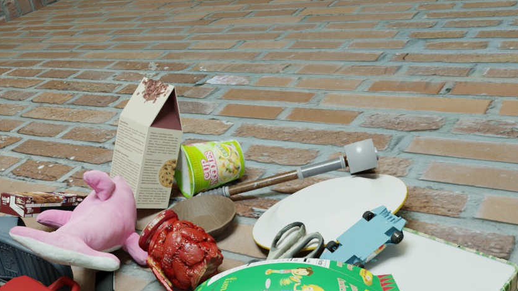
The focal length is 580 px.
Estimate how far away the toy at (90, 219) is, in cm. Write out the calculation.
Edges: (9, 234), (138, 235)
Real size: about 19.0 cm
Apparent size = sqrt((138 - 9)^2 + (235 - 234)^2) = 129 px
Depth = focal length * real size / apparent size = 580 * 19.0 / 129 = 85.4 cm
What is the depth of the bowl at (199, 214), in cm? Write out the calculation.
Edges: (169, 209), (235, 209)
Real size: about 10.6 cm
Apparent size = 235 - 169 = 66 px
Depth = focal length * real size / apparent size = 580 * 10.6 / 66 = 93.2 cm
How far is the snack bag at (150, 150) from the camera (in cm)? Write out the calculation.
Edges: (159, 81), (136, 207)
Real size: about 21.9 cm
Apparent size = sqrt((159 - 136)^2 + (207 - 81)^2) = 128 px
Depth = focal length * real size / apparent size = 580 * 21.9 / 128 = 99.2 cm
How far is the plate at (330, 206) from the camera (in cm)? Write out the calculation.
Edges: (253, 241), (402, 181)
Real size: about 23.4 cm
Apparent size = sqrt((402 - 253)^2 + (241 - 181)^2) = 161 px
Depth = focal length * real size / apparent size = 580 * 23.4 / 161 = 84.3 cm
